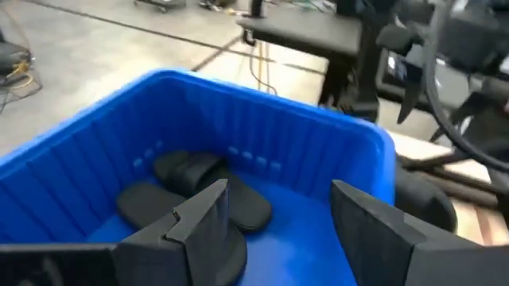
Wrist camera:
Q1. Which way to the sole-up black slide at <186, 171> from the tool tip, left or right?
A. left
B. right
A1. A

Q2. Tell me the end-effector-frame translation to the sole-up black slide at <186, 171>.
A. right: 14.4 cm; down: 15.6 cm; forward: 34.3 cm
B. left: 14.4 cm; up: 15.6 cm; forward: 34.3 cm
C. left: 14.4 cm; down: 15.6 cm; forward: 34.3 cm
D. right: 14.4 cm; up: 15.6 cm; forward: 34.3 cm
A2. C

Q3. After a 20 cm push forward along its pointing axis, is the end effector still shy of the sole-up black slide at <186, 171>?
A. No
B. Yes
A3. B

